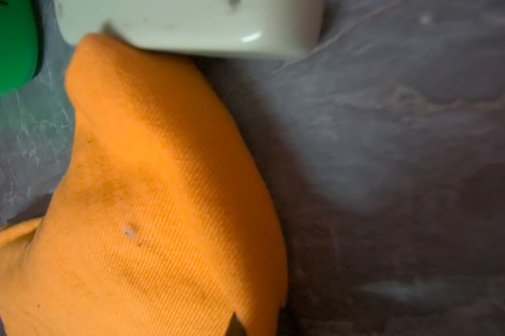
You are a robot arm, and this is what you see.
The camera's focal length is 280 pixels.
the cloth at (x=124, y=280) z distance from camera (cm) = 12
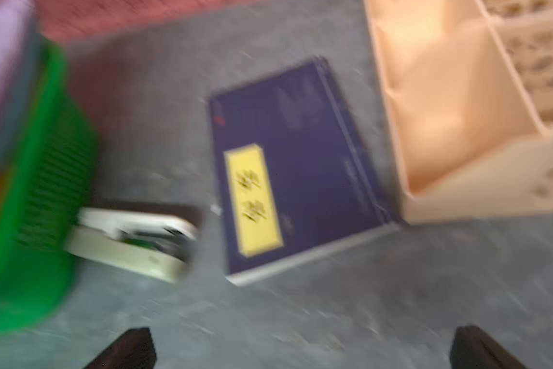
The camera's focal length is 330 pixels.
the green basket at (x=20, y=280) z distance from camera (cm) = 22
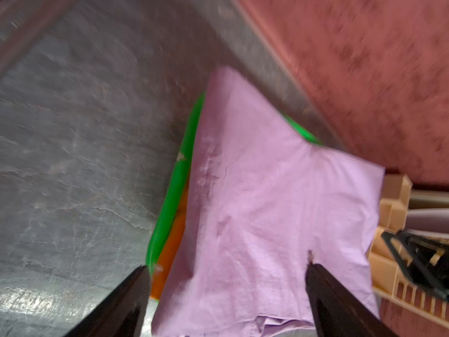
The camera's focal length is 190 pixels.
the cloth at (x=284, y=197) z distance from camera (cm) = 24
